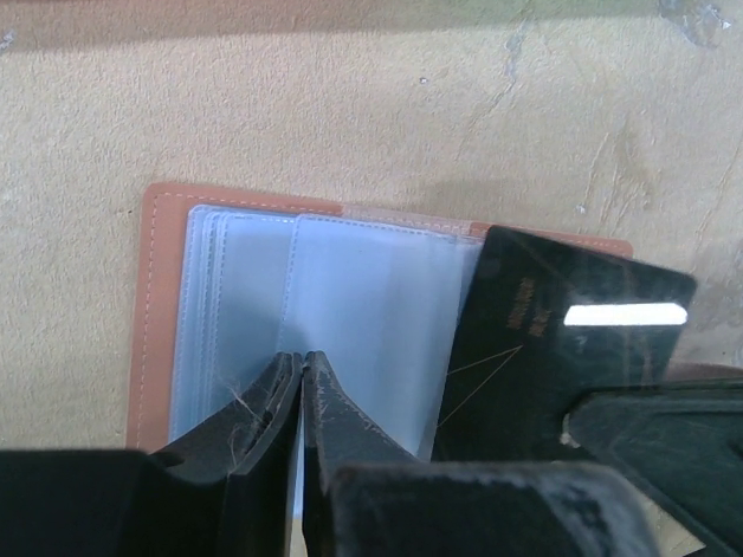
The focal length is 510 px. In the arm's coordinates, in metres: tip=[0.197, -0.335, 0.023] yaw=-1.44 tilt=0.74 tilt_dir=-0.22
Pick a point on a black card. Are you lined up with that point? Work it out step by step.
Black card: at (537, 356)
Where the gripper would land if lowered vertically: (288, 349)
Offset right in the image ≈ 0.061 m
Offset up in the image ≈ 0.004 m
Image right, in the arm's axes = (cos(yaw), sin(yaw)) = (cos(-1.44), sin(-1.44)) = (0.130, -0.991)
Image up, in the arm's axes = (-sin(yaw), cos(yaw)) = (0.991, 0.130)
Move = offset right * image right + offset up * image up = 0.061 * (0.130, -0.991) + 0.004 * (0.991, 0.130) = (0.012, -0.060) m
Target = tip + move = (0.197, -0.335) + (0.012, -0.060) = (0.209, -0.395) m
Distance to move = sqrt(0.012^2 + (-0.060)^2) = 0.061 m
Lined up (within 0.02 m)? 0.061 >= 0.02, so no
